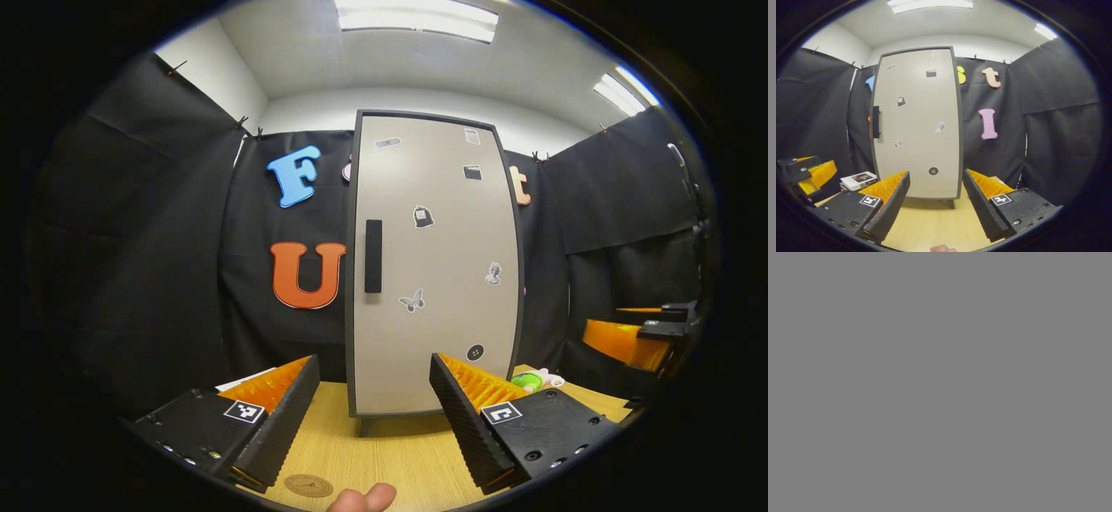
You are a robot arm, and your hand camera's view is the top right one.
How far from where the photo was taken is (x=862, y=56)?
886 millimetres

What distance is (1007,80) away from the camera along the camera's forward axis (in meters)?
0.973

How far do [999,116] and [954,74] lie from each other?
74.7cm

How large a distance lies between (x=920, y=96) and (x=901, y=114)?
0.374 ft

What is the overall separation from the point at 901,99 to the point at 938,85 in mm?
170

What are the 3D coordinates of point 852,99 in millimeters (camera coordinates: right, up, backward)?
(-902, 316, -812)

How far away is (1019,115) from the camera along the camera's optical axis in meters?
0.950

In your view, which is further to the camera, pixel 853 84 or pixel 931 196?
pixel 853 84

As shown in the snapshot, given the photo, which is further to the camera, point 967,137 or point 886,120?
point 967,137

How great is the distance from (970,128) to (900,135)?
2.338 feet

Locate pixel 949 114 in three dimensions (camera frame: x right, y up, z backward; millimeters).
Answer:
(24, 53, -429)

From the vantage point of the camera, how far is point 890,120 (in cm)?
43.8

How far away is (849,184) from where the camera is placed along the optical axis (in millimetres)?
436

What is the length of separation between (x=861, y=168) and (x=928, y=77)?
3.814 feet

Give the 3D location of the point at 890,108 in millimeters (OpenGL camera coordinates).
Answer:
(-232, 89, -439)

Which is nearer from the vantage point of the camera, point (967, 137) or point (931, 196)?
point (931, 196)

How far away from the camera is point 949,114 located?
42.9 cm

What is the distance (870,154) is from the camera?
888 millimetres

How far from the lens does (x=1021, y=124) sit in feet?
3.109

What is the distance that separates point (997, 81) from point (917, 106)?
0.971 metres

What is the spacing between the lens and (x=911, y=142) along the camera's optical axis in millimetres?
433
